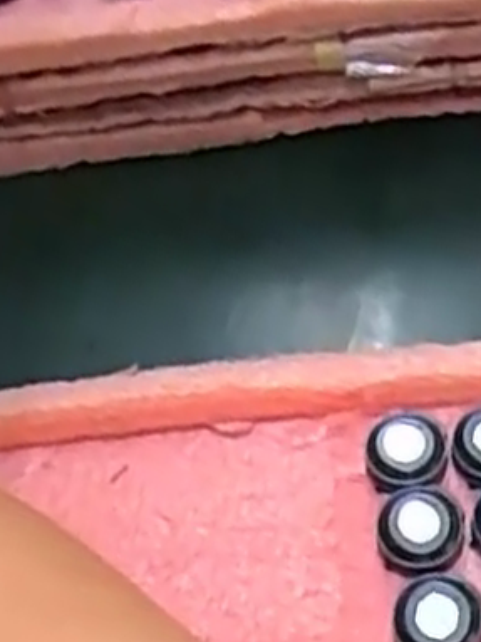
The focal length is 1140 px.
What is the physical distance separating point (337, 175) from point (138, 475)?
189 mm

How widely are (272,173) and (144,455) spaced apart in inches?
6.77

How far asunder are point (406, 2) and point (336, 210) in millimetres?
122

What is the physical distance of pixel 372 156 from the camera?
1.773 ft

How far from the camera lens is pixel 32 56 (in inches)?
18.94

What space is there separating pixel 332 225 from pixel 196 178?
2.75 inches

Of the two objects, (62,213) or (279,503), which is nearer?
(279,503)

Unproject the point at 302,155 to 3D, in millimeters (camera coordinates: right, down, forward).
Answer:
(30, -80, 544)

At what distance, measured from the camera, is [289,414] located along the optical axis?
17.02 inches

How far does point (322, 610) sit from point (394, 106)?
24.5 centimetres

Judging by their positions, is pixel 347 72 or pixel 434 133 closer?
pixel 347 72

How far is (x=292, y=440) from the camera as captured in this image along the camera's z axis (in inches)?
16.94

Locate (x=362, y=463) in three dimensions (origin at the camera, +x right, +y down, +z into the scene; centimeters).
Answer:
(4.5, 5.2, 41.8)

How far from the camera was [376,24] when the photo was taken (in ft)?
1.528

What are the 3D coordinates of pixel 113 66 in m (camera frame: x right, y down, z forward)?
(-0.055, -0.109, 0.486)

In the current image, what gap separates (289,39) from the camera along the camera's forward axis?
1.547 feet

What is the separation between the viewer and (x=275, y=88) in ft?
1.648

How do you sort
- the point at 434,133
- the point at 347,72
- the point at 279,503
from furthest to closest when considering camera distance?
the point at 434,133, the point at 347,72, the point at 279,503

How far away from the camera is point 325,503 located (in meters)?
0.414

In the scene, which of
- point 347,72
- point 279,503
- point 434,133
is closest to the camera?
point 279,503

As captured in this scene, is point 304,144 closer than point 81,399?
No

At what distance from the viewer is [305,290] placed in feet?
1.828

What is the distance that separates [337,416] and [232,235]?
6.03 inches
